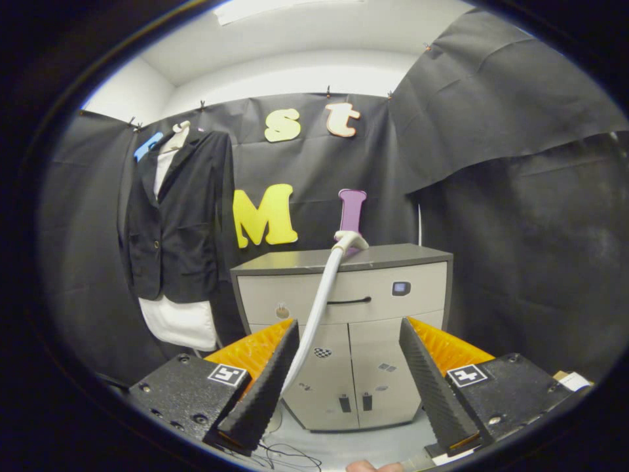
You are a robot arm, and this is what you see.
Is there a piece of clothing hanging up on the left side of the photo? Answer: Yes, a jacket is hanging on the left.
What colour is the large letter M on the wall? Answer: The letter M is yellow.
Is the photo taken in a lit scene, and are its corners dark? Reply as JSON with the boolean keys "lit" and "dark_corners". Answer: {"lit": true, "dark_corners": true}
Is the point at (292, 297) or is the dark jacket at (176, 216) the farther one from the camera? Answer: the dark jacket at (176, 216)
